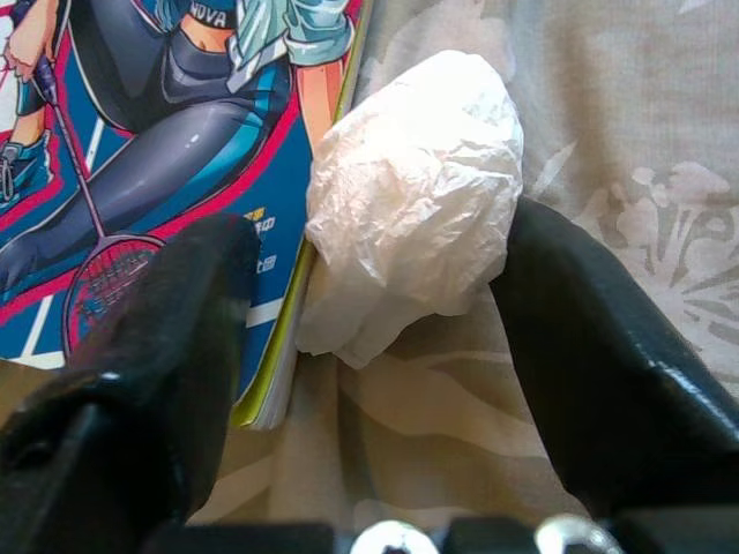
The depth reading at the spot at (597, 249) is seventy-four millimetres.
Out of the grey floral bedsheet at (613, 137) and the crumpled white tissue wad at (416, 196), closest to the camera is the crumpled white tissue wad.
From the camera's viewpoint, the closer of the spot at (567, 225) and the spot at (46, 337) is the spot at (567, 225).
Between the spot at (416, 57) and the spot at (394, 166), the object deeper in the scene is the spot at (416, 57).
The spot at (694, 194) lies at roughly one hundred six millimetres from the camera.
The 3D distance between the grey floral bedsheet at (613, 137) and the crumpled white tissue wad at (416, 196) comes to sixty-eight millimetres.
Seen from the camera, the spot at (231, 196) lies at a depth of one hundred fifteen millimetres.
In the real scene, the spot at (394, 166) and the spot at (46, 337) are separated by one hundred four millimetres, point to point.
